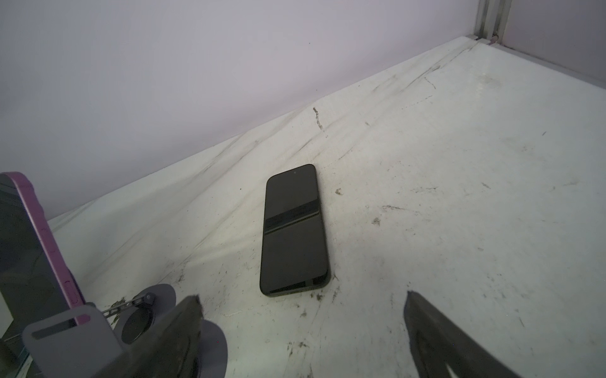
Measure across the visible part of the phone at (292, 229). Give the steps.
True size ≈ 7.1 cm
Endpoints: (263, 233), (324, 225)
Size in the image = sqrt((324 - 263)^2 + (233 - 225)^2) = 62 px
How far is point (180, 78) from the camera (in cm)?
38.7
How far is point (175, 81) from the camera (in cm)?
38.9
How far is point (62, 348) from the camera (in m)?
0.128
